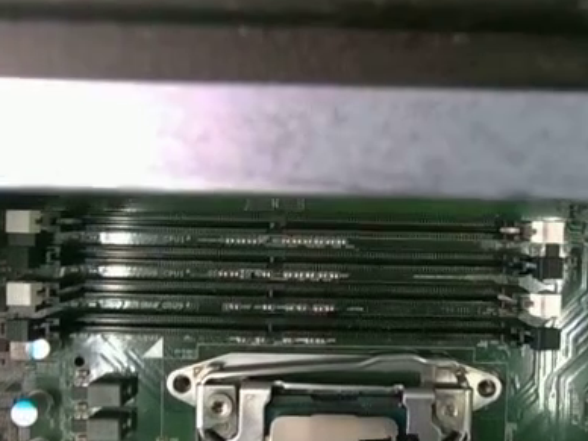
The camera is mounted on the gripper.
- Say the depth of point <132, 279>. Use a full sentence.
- From the lens, point <132, 279> is about 18.7 cm away.
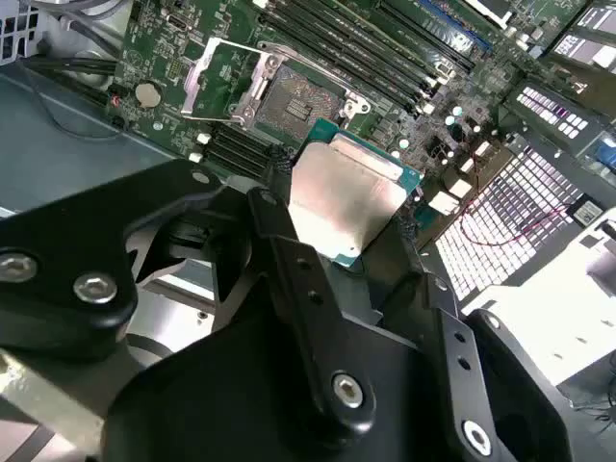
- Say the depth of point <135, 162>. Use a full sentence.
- From the lens, point <135, 162> is about 31.0 cm away.
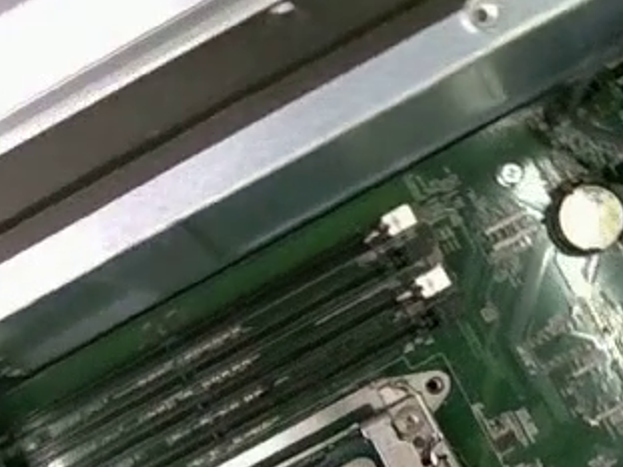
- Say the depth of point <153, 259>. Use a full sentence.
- From the lens, point <153, 259> is about 18.8 cm away.
